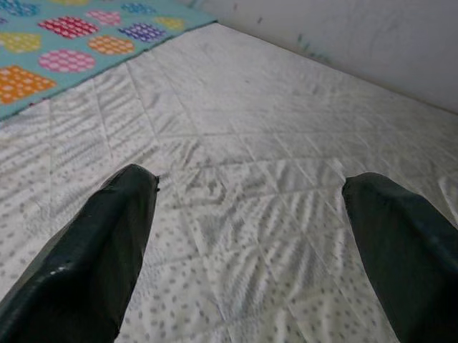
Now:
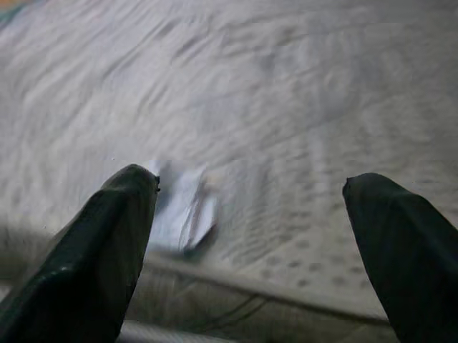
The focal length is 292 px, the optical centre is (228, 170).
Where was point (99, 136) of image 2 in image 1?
hidden
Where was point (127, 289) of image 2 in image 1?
on the gripper
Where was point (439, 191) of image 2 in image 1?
out of view
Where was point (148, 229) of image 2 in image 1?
on the gripper
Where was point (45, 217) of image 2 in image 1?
out of view
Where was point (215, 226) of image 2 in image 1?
out of view
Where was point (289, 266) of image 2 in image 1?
out of view
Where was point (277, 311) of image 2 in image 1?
out of view
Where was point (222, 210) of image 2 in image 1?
out of view
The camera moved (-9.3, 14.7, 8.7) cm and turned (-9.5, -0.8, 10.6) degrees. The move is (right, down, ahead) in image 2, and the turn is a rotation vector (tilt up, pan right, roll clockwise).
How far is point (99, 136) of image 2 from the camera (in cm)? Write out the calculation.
Match in image 1: hidden, so can't triangulate
Depth ≈ 29.6 cm
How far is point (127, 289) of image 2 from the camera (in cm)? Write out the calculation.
Match in image 1: it moves with the camera, so can't triangulate
Depth ≈ 7.6 cm
